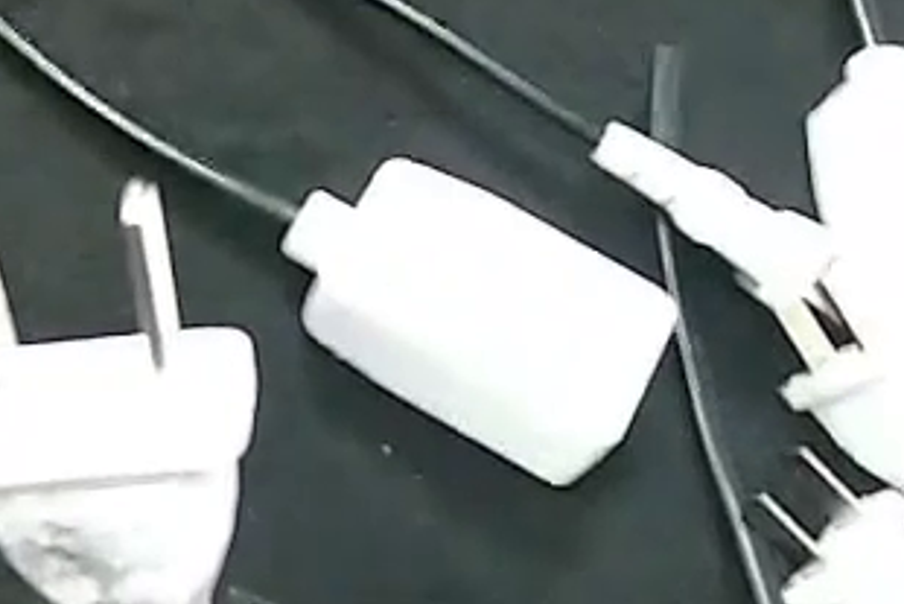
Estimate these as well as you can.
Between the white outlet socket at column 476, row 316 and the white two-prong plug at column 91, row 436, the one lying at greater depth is the white outlet socket.
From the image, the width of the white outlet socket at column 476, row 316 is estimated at 33 millimetres.
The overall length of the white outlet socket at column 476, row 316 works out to 57 millimetres.
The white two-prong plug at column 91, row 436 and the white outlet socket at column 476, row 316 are 101 millimetres apart.
